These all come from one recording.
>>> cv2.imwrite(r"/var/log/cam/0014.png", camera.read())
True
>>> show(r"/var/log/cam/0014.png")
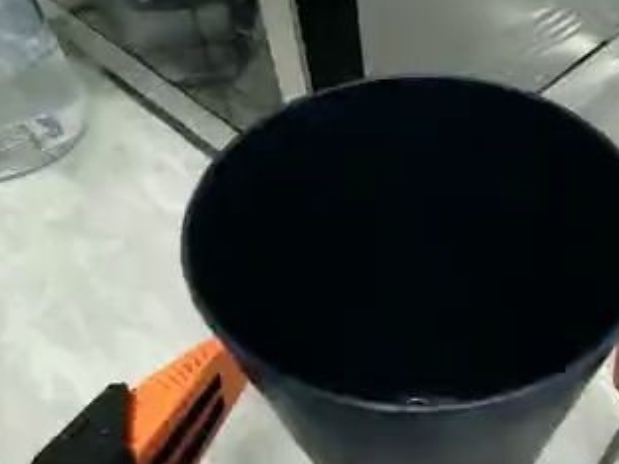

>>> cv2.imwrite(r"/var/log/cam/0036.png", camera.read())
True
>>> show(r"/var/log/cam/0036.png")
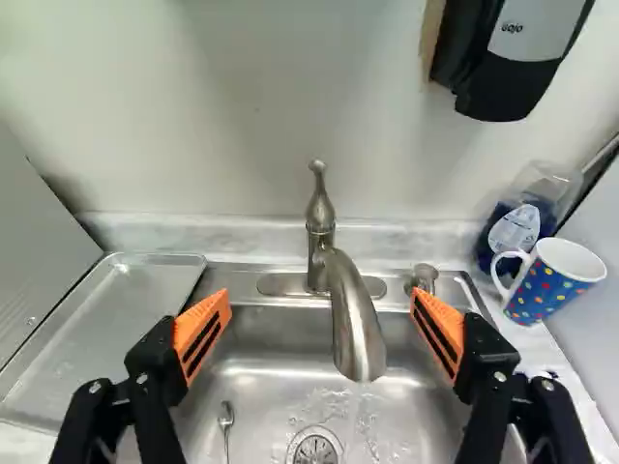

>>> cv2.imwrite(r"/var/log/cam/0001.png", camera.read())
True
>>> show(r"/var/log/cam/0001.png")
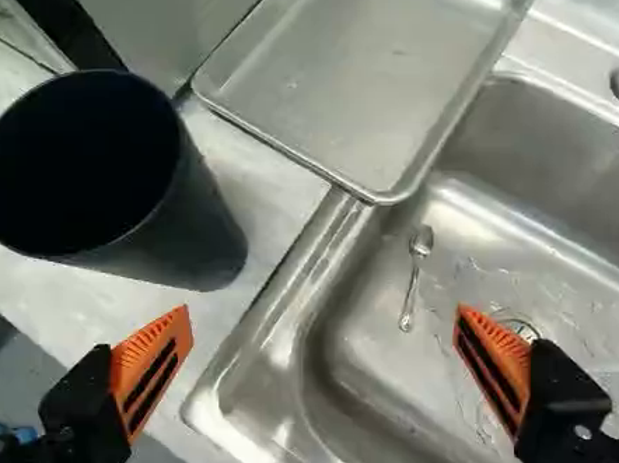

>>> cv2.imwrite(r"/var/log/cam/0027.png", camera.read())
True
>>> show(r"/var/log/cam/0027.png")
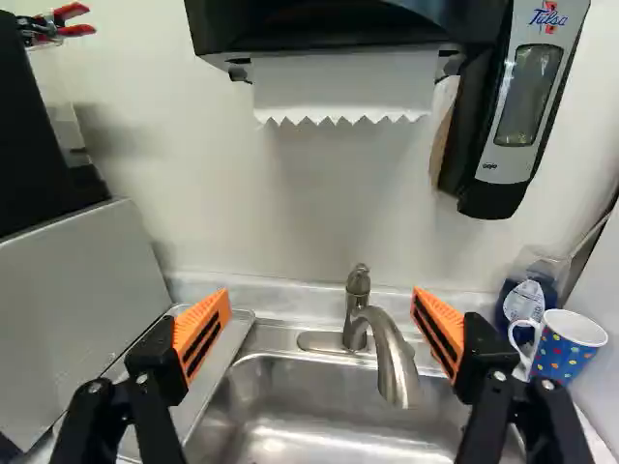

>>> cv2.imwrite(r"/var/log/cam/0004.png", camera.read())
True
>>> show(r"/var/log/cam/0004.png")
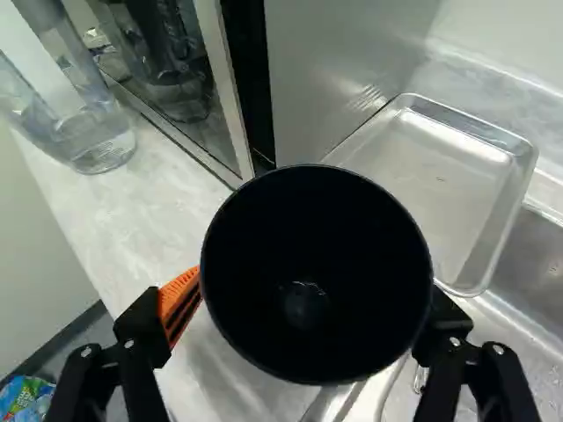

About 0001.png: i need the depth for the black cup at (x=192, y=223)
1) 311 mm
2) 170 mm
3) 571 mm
2
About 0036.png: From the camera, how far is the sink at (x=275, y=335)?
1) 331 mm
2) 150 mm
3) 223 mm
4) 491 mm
4
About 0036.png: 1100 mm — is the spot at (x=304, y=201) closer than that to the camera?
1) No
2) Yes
2
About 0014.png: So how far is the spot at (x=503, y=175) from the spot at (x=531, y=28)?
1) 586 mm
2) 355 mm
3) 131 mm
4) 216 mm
4
